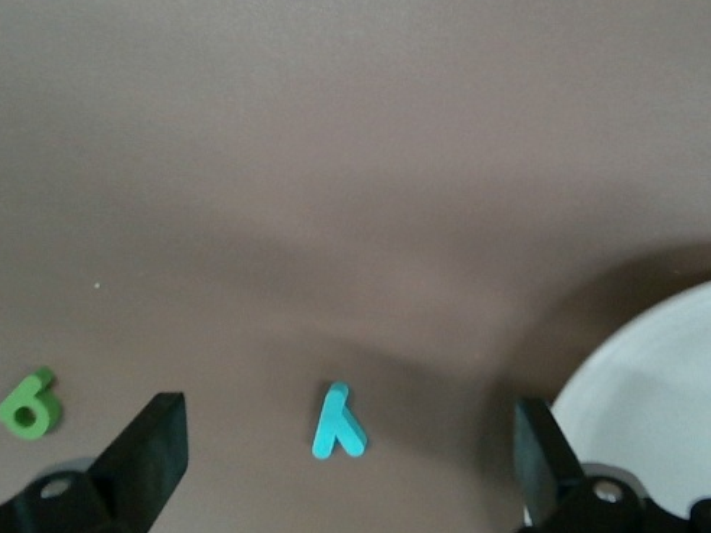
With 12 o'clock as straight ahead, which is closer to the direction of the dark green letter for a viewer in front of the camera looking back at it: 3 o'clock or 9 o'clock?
3 o'clock
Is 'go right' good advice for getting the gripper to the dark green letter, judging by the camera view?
no
